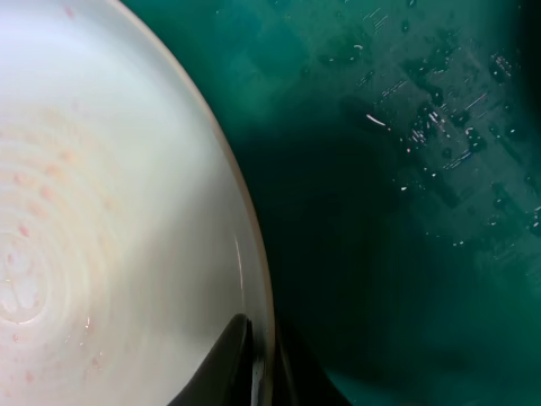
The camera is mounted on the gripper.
1. does the turquoise tray floor @ (444, 124) exceed 4 cm in distance from the camera
Return a boolean.
True
2. Between pixel (378, 227) and the turquoise tray floor @ (444, 124), what's the distance? Answer in a sentence.
It comes to 2.9 cm.
3. I'd like to know the distance between pixel (170, 196) and pixel (271, 173). Answer in a sentence.
The distance is about 3.0 cm.
4. How far does pixel (291, 161) lie from the point of view of this shot? Tell me briefly.
9.7 cm from the camera.
5. Where along the depth axis is pixel (384, 379), counting from the camera? Tell me briefly.
Around 9.8 cm.
6. Out of pixel (7, 338) and pixel (271, 173), which one is the farther away? Tell me briefly.
Looks like pixel (7, 338).
7. please estimate depth for pixel (530, 249)
Tell me briefly.
Roughly 8.7 cm.
8. At what distance from the camera does pixel (378, 227) appear? Tell me briefly.
About 9.4 cm from the camera.
